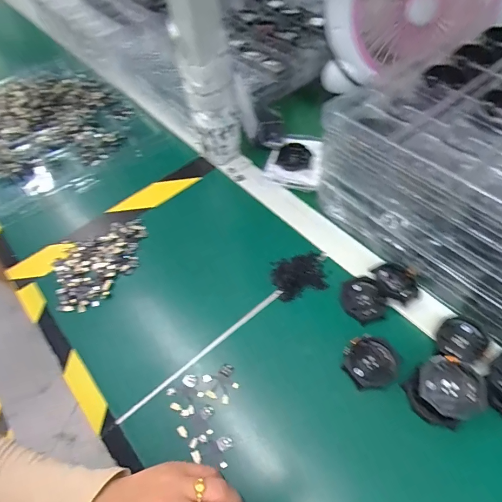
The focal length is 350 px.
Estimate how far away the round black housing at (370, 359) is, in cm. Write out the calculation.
Edge pixels: (341, 363), (400, 363)
Real size ≈ 5.7 cm
Size in the image = 400 - 341 = 59 px
Distance = focal length × real size / size in the image = 350 × 5.7 / 59 = 33.8 cm
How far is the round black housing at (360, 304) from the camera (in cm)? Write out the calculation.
Edge pixels: (363, 276), (363, 325)
Real size ≈ 5.3 cm
Size in the image = 325 - 276 = 49 px
Distance = focal length × real size / size in the image = 350 × 5.3 / 49 = 37.9 cm
